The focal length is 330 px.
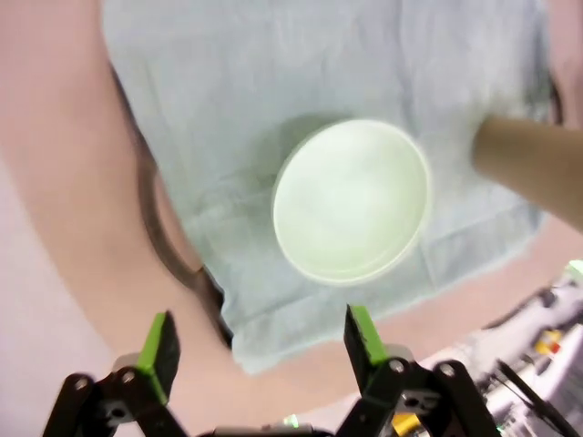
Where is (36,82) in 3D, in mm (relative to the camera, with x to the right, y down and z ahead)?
(-178, -103, 173)

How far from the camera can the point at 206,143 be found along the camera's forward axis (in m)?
0.221

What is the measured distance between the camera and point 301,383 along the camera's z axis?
35.5 centimetres

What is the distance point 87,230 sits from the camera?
9.02 inches

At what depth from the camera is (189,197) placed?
0.232 m

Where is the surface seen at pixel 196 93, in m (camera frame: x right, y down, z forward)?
(-0.060, -0.090, 0.207)

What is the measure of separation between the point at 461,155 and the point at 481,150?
2.1 cm

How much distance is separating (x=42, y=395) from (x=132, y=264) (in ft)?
0.795

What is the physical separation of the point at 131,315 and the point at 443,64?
35.1cm

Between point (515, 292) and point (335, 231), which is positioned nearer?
point (335, 231)

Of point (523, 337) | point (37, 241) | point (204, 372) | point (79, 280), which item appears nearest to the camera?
point (37, 241)

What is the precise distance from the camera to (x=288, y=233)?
0.233 meters

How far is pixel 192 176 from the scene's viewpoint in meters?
0.227

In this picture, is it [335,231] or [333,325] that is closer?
[335,231]

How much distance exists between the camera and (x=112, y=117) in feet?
0.662

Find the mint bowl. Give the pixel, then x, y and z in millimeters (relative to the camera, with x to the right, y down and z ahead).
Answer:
[352, 199], at (52, -20, 249)

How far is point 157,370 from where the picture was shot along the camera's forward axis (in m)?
0.100

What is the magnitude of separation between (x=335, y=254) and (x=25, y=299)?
0.284 meters
